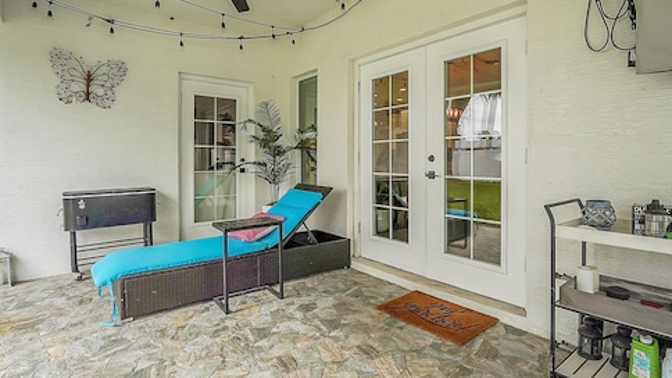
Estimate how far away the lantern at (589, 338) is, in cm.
203.3
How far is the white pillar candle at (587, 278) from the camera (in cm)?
192.4
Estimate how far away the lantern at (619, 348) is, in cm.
195.0
